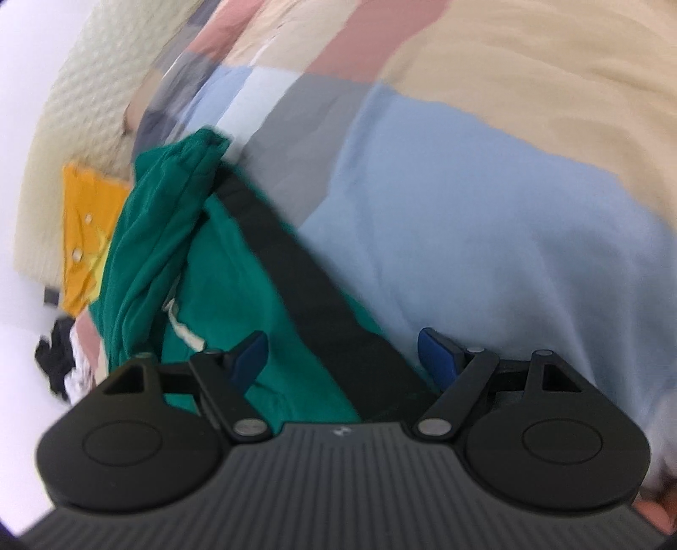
depth reading for pixel column 593, row 150 (centimeters)	10.1
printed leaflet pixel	not in view
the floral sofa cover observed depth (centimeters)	not in this picture
Euclidean distance the white drawcord @ column 181, row 325 to pixel column 336, row 228 (centimeters)	21.5
